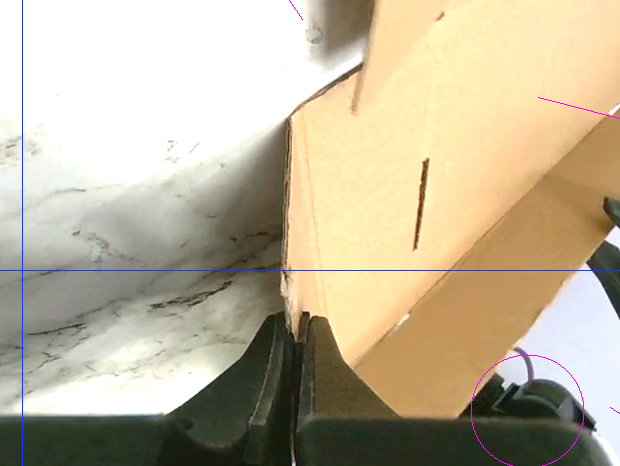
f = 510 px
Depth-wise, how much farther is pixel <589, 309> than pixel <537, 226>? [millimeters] Around 396 millimeters
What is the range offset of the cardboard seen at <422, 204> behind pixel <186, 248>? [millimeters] Around 82 millimeters
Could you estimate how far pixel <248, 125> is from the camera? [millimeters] Around 131 millimeters
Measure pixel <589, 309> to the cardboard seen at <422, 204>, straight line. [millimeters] Around 612 millimeters
